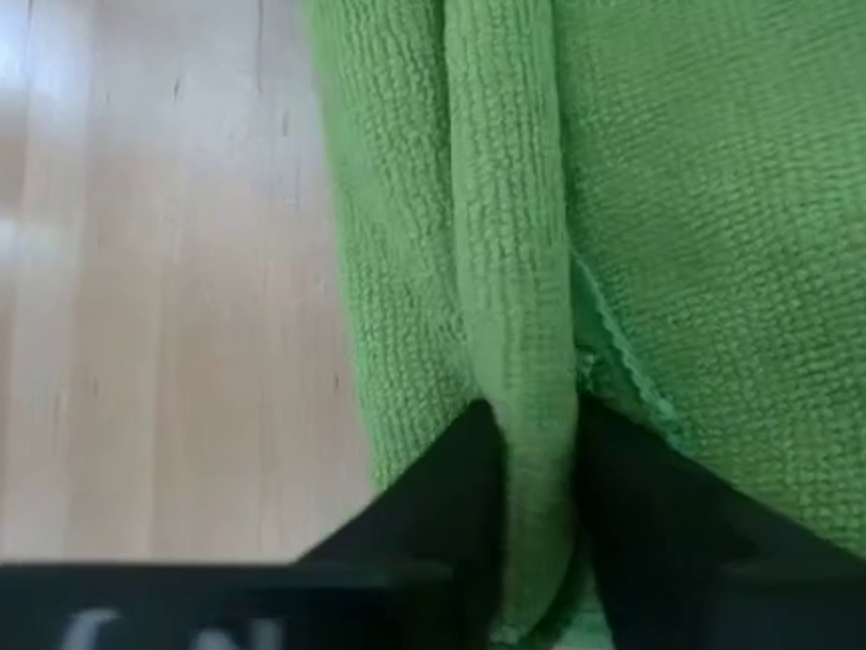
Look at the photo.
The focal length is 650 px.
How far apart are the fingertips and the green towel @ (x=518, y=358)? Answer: 1.8 centimeters
